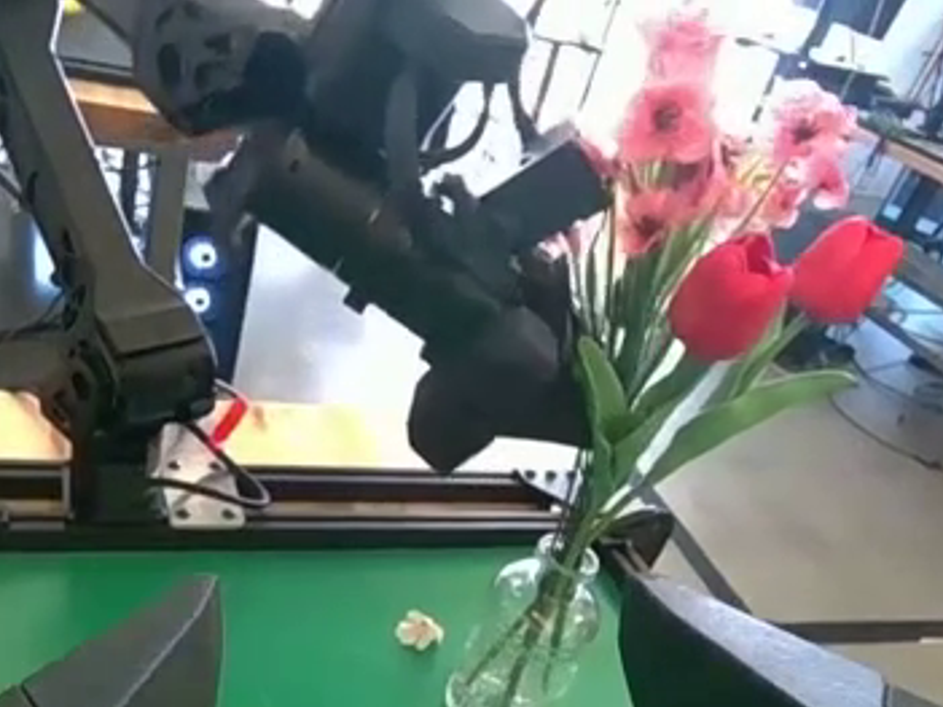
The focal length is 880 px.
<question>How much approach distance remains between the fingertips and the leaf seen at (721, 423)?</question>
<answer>22.1 cm</answer>
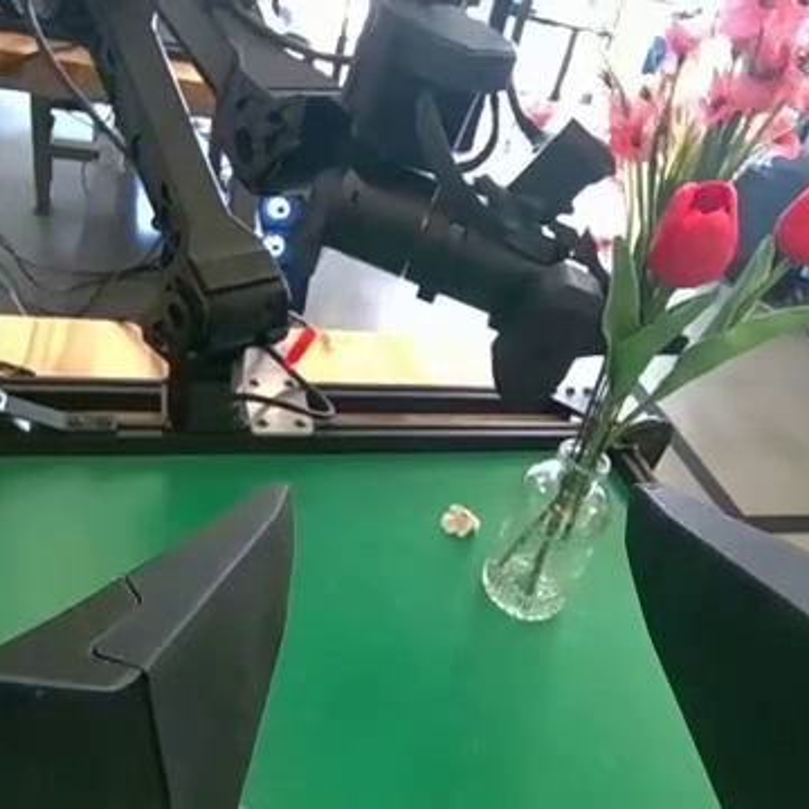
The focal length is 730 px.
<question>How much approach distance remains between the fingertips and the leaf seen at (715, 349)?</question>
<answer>22.6 cm</answer>
